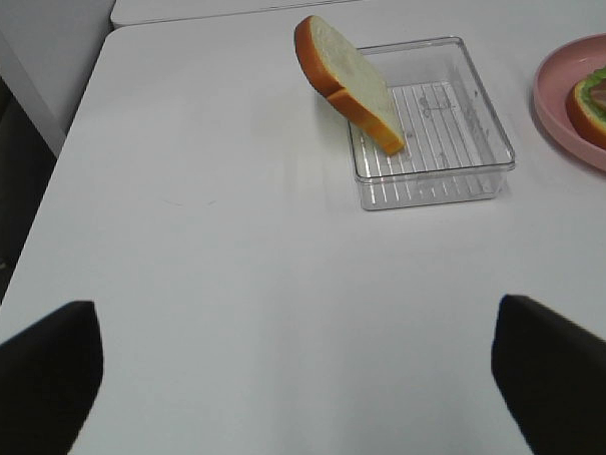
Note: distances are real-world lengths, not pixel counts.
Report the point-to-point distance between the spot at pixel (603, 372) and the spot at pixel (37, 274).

45.3 centimetres

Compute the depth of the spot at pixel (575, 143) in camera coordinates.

44.2 centimetres

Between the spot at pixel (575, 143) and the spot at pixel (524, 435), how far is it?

40.1 centimetres

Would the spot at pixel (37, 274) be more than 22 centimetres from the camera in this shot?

Yes

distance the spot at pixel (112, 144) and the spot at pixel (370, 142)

27.7 centimetres

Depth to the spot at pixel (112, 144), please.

53.3 centimetres

